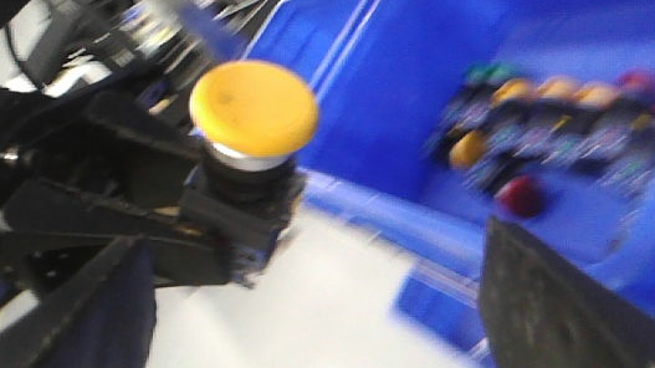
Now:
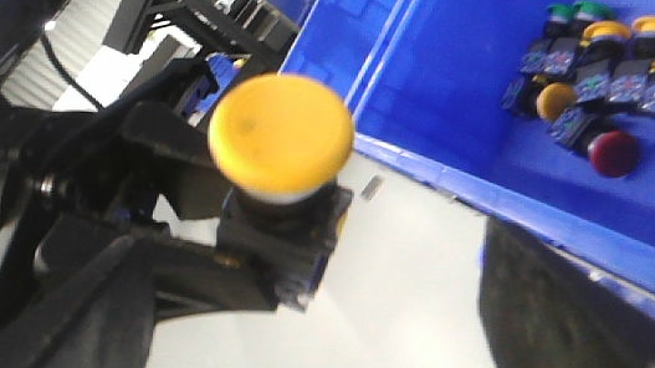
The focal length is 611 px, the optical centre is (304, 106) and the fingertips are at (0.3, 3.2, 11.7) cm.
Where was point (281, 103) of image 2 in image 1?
[256, 82]
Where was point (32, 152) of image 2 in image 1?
out of view
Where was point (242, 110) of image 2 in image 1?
[222, 85]
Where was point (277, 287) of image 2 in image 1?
[231, 262]
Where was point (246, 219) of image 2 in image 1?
[210, 190]
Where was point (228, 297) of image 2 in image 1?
[183, 272]
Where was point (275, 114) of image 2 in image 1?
[251, 90]
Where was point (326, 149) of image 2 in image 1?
[295, 123]
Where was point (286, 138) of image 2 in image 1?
[256, 109]
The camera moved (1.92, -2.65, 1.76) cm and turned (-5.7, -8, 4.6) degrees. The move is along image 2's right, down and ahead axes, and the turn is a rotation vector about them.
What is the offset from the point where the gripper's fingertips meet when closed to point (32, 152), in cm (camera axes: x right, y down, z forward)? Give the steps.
In image 1: out of view, so can't triangulate
Estimated depth: about 21.8 cm
Right of the camera = (x - centre x) * depth / focal length = (32 - 304) * 21.8 / 611 = -9.7 cm
Down from the camera = (y - centre y) * depth / focal length = (152 - 106) * 21.8 / 611 = 1.6 cm
Offset = (right, down, depth) - fingertips = (-9.7, 1.6, 21.8) - (0.3, 3.2, 11.7) = (-10.0, -1.6, 10.1) cm
Would the fingertips close on that exact spot? no
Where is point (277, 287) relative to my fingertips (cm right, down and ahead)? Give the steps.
In image 1: (231, 262)
Lens distortion: small
Corrected for the turn = (231, 262) rotated by (5.7, 8, -4.6) degrees = (327, 200)
Shift in y = 200 - 287 = -87 px
Pixels from centre = 200 - 106 = 94 px
Depth = (focal length * move down - pixels from centre * move ahead) / shift = (611 * (-2.65) - 94 * 1.76) / (-87) = (-1619.15 - 165.44) / (-87) = -1784.59 / (-87) = 20.5 cm
Right of the camera = (x - centre x) * depth / focal length = (277 - 304) * 20.5 / 611 = -0.9 cm
Down from the camera = (y - centre y) * depth / focal length = (287 - 106) * 20.5 / 611 = 6.1 cm
Offset = (right, down, depth) - fingertips = (-0.9, 6.1, 20.5) - (0.3, 3.2, 11.7) = (-1.2, 2.9, 8.8) cm
Would the fingertips close on that exact spot? no
